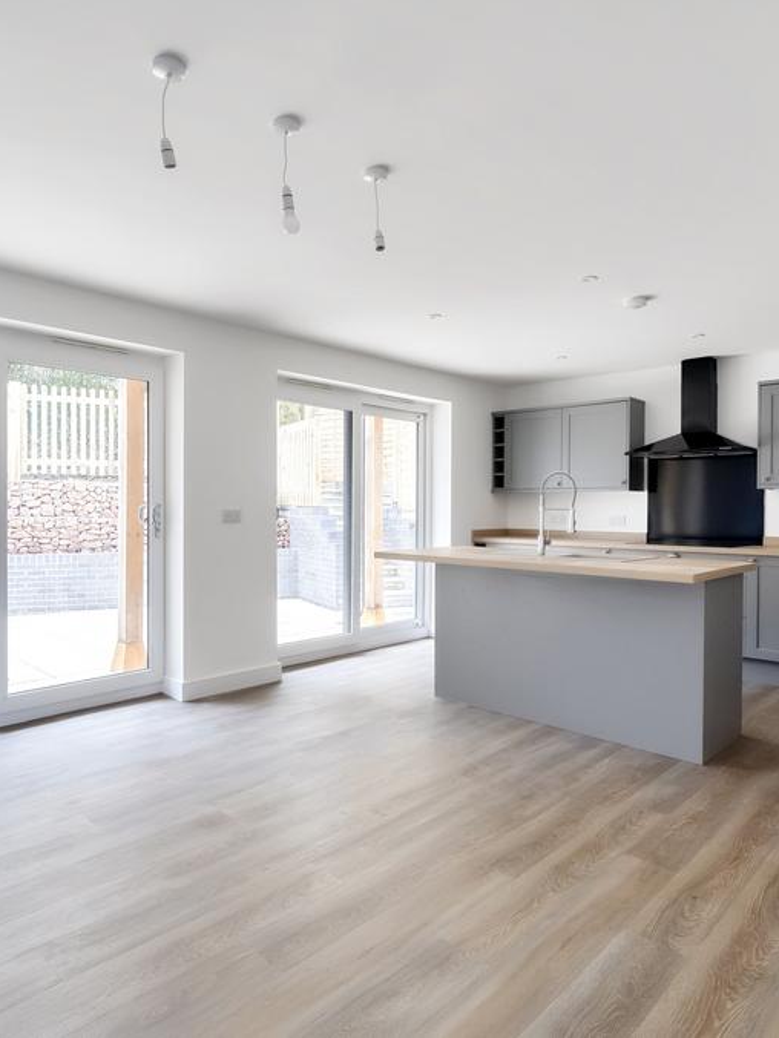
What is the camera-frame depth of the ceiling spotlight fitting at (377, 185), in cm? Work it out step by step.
Edges: (379, 162), (379, 253)
Actual span parallel to the image plane ≈ 33.3 cm
Apparent span = 253 - 162 = 91 px
Focal length ≈ 690 px
Distance from the camera = focal length · actual span / apparent span = 690 · 33.3 / 91 = 252.5 cm
